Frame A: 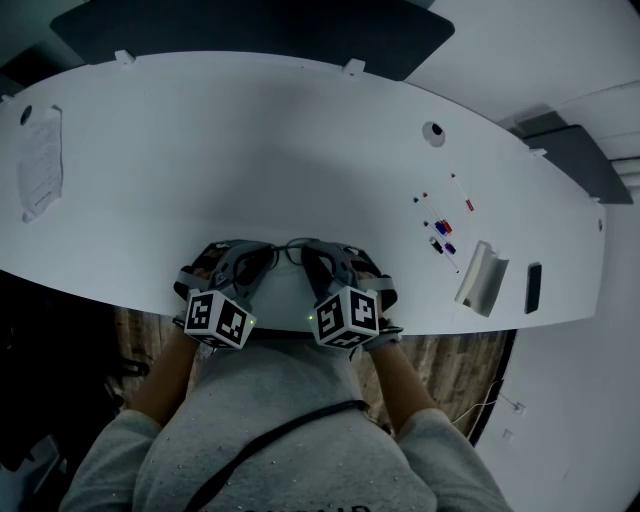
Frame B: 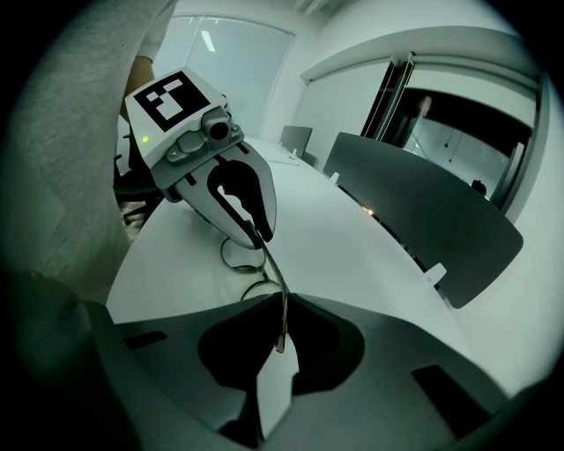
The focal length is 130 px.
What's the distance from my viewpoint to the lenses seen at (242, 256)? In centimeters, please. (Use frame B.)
16.4

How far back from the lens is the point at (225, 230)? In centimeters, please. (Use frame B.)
12.1

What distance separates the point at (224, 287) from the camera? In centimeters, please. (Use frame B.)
12.7

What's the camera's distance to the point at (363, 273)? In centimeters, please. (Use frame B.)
20.4

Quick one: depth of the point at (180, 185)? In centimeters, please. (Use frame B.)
10.5

